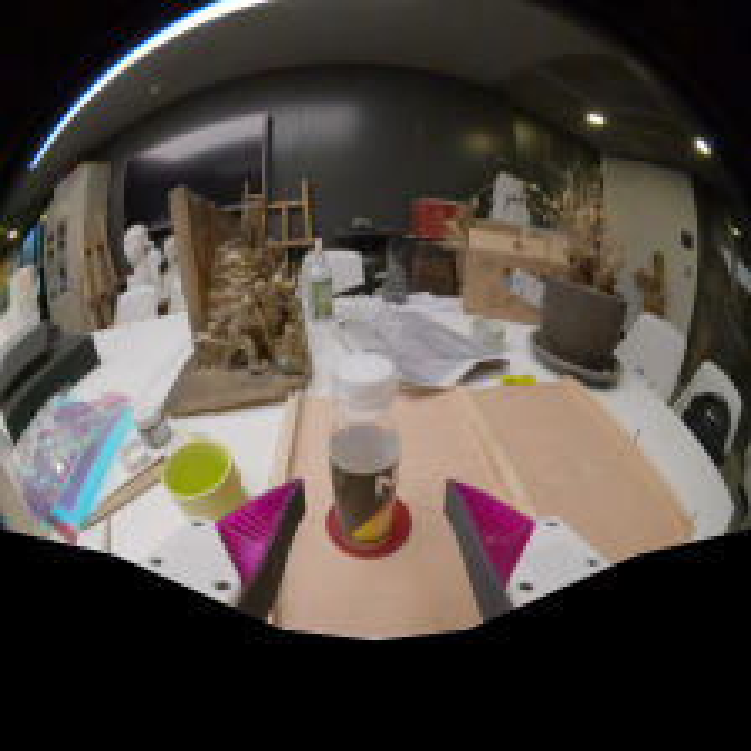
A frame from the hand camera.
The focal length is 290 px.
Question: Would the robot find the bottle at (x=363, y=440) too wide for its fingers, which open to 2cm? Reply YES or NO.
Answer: YES

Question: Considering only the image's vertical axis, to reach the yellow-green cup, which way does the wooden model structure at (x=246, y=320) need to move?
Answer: down

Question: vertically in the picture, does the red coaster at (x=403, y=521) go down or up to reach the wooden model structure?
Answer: up

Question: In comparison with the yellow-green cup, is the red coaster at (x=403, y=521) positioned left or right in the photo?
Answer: right

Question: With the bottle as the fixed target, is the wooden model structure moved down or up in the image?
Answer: down

